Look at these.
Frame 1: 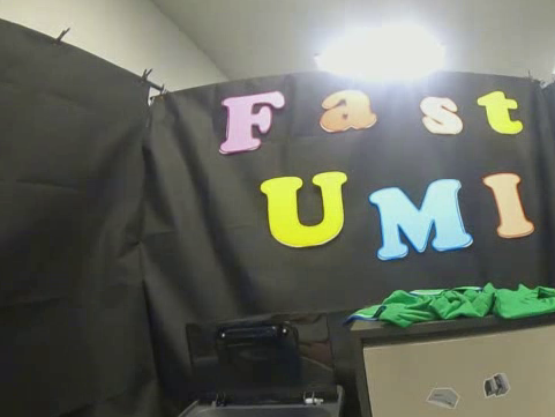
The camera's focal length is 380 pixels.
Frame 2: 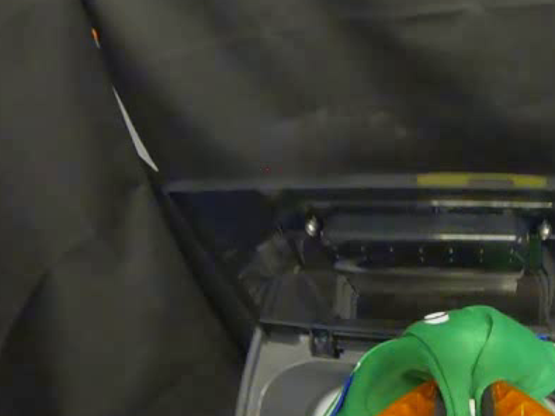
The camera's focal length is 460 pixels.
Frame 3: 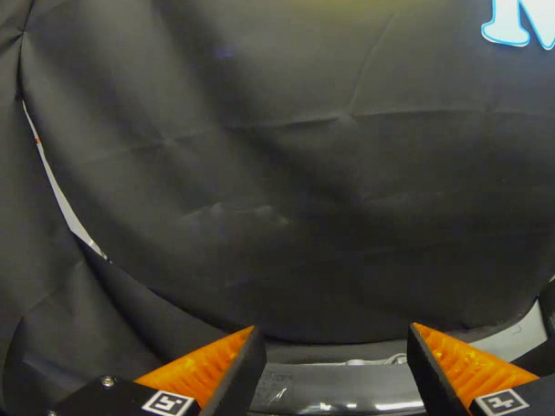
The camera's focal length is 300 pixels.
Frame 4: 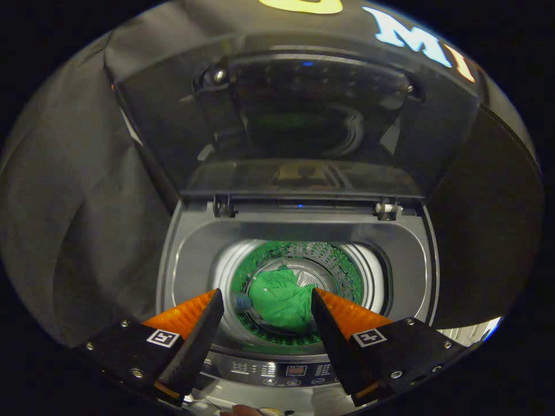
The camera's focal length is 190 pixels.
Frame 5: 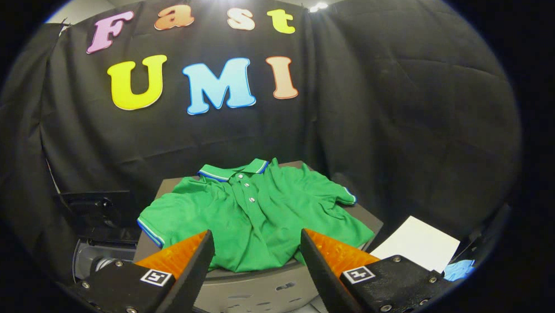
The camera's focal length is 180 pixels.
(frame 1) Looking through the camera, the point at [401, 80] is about 160 centimeters away.
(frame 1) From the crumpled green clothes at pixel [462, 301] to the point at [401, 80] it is 139 centimeters.
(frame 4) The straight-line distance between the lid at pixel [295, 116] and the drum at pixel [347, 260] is 26 centimeters.
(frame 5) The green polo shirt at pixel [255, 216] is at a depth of 25 centimeters.
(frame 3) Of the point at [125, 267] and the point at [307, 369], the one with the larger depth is the point at [125, 267].
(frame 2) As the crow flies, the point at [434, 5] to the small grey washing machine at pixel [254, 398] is 63 centimeters.
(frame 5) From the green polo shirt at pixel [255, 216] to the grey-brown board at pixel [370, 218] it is 19 centimeters.
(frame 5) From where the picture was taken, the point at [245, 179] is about 37 centimeters away.
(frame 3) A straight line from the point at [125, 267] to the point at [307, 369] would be 50 centimeters long.
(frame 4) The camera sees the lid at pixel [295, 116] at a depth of 16 centimeters.
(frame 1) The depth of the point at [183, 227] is 141 centimeters.
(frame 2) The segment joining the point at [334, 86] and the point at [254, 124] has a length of 15 centimeters.
